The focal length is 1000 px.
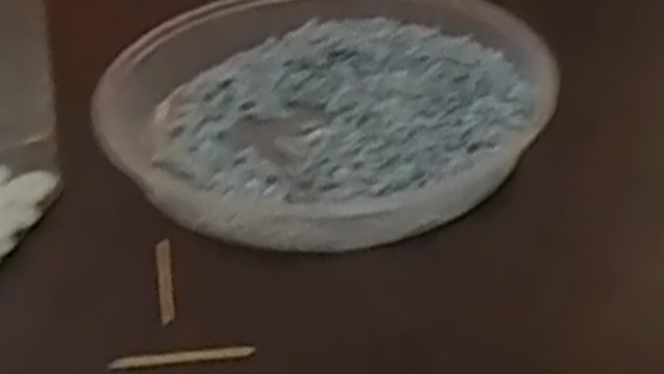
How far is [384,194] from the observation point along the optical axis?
48.8 centimetres

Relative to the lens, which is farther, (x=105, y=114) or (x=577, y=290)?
(x=105, y=114)

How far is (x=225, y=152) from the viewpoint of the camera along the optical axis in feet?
1.75

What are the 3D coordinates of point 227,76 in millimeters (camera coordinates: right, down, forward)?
(-62, -65, 595)

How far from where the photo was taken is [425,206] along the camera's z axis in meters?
0.47

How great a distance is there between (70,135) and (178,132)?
6.6cm

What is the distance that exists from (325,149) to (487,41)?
132 millimetres

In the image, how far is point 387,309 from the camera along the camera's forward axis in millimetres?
452

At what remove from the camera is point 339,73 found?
0.59m

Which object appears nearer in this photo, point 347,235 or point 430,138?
point 347,235

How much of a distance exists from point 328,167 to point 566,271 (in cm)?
13.3

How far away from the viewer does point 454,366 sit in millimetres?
445

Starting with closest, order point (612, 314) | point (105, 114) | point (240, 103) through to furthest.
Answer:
point (612, 314) < point (105, 114) < point (240, 103)

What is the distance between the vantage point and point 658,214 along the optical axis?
1.485 ft

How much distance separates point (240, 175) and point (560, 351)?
0.597 feet

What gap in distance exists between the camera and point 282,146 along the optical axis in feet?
1.75

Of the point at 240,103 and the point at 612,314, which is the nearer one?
the point at 612,314

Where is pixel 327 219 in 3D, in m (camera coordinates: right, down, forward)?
(-0.002, 0.015, 0.474)

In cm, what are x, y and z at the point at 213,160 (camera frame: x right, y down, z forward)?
(-6.3, -1.4, 52.9)

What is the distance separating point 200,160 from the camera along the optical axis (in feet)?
1.74

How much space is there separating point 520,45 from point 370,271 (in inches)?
7.12

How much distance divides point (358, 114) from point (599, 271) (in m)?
0.16

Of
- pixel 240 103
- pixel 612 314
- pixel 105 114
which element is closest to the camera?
pixel 612 314
